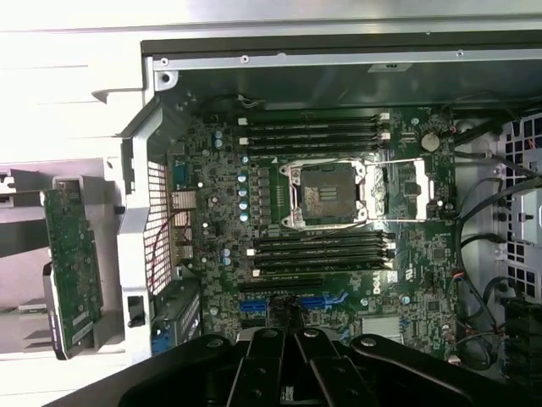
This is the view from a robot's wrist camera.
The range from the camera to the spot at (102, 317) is 13.8 inches.
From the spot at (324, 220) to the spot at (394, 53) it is 7.4 inches.
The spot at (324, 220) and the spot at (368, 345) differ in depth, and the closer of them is the spot at (368, 345).
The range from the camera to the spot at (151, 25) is 14.2 inches.
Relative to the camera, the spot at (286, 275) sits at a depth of 14.1 inches.
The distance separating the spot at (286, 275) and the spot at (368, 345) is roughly 10.2 inches.
